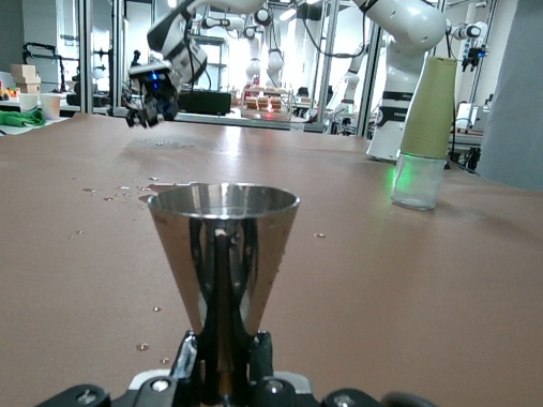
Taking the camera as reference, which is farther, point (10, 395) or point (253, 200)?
point (10, 395)

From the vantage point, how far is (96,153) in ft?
2.85

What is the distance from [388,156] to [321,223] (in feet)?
2.24

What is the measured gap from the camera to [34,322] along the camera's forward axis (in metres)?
0.26

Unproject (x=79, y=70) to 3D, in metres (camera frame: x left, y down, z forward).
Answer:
(0.777, -0.540, 1.650)

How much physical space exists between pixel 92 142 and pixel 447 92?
0.78m

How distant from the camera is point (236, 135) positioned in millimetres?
1436

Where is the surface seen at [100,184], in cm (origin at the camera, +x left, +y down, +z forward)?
(26.1, -2.8, 62.0)

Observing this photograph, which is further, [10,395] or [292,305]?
[292,305]

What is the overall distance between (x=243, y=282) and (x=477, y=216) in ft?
2.07

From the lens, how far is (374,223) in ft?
1.87

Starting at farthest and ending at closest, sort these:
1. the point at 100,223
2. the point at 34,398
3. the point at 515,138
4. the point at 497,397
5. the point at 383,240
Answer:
1. the point at 515,138
2. the point at 383,240
3. the point at 100,223
4. the point at 497,397
5. the point at 34,398

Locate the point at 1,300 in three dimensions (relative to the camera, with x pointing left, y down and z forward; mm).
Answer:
(191, 68, 281)

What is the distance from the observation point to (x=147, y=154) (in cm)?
91.3

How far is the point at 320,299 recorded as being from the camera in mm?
339

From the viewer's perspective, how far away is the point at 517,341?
30.7 centimetres

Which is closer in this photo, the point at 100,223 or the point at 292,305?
the point at 292,305

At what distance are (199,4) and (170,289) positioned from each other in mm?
895

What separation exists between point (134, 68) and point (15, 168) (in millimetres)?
442

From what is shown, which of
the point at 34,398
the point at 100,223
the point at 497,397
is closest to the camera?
the point at 34,398

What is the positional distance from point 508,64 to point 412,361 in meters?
1.99

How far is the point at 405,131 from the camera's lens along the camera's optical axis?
67.4 centimetres

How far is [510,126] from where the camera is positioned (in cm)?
182.8
